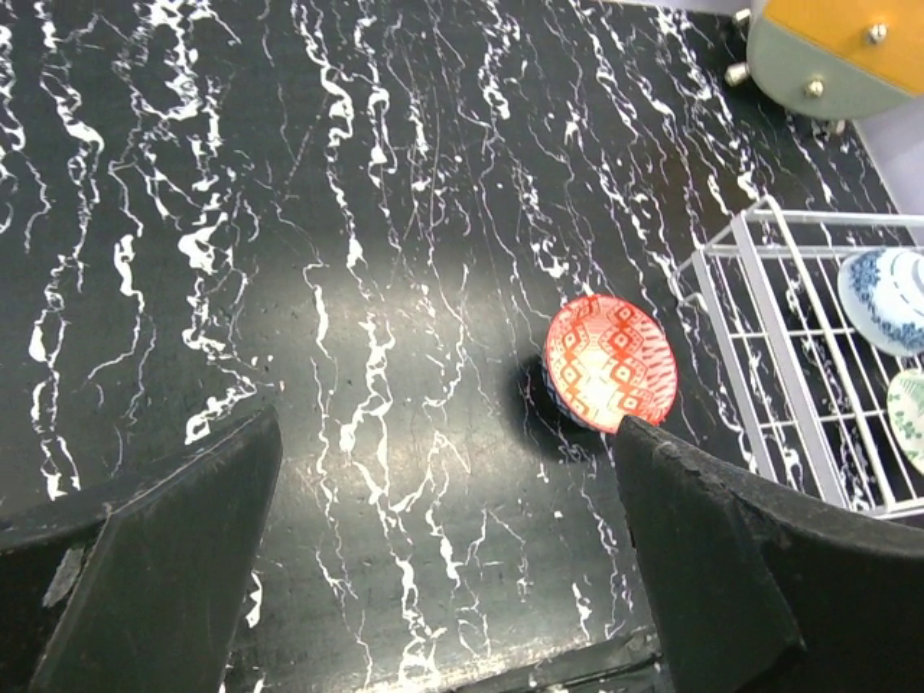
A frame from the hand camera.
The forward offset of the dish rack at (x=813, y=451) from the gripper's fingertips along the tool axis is 13.6 cm.
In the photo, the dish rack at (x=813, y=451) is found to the right of the gripper.
